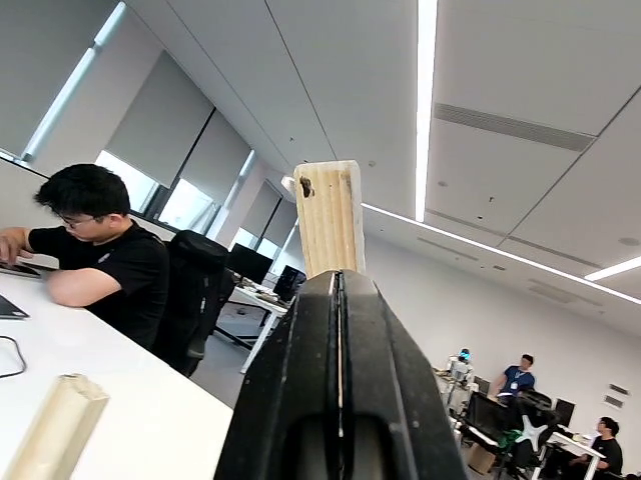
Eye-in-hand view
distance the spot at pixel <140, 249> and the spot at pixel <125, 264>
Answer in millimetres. 69 mm
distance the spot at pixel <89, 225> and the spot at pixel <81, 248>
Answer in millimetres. 156 mm
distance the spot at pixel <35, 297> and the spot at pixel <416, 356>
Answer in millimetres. 1140 mm
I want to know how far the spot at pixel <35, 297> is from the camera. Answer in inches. 32.9 in
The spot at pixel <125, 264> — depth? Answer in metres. 0.983 m
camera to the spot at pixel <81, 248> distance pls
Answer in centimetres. 104.9 cm
